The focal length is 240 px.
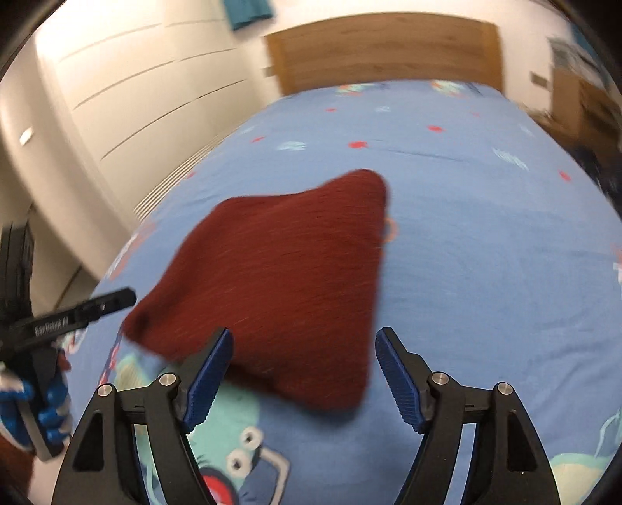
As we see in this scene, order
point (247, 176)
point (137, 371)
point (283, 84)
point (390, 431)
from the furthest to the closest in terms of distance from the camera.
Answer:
point (283, 84), point (247, 176), point (137, 371), point (390, 431)

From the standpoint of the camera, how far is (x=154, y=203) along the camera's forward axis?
3.318ft

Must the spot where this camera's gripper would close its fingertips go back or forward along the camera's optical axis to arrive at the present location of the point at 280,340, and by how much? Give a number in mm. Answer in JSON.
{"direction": "forward", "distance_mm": 36}

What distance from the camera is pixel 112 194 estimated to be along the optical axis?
2.599 ft

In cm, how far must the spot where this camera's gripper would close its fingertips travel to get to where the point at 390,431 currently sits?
11.3

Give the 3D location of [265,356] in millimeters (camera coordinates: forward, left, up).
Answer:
(166, 29, -67)

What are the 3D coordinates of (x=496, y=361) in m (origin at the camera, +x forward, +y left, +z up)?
(0.153, -0.171, -0.087)

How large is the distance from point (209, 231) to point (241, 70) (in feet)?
6.144

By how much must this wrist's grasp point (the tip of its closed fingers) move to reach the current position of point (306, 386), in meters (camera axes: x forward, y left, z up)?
(0.027, 0.001, -0.050)

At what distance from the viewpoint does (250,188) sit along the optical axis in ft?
1.608

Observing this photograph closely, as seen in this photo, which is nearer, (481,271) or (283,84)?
(481,271)

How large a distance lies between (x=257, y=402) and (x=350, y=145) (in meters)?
0.540

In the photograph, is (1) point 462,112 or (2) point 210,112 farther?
(2) point 210,112

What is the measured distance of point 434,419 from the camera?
0.053 m

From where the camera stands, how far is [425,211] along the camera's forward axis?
0.999 feet

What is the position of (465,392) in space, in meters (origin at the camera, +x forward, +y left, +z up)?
(0.064, -0.057, -0.046)

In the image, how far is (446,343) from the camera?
7.22 inches

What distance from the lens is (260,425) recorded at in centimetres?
18.7

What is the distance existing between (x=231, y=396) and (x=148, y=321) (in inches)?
5.12

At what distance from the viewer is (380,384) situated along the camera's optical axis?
0.584ft

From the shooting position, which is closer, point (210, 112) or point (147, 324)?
point (147, 324)

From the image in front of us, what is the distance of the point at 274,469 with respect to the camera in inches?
6.11

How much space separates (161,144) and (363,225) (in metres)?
1.253

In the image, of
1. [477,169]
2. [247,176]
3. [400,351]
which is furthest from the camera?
[247,176]

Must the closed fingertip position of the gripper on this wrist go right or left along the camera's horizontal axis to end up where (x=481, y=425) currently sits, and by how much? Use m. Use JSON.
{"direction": "right", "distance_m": 0.062}

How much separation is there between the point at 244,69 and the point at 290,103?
813 millimetres

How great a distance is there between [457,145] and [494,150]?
0.100 meters
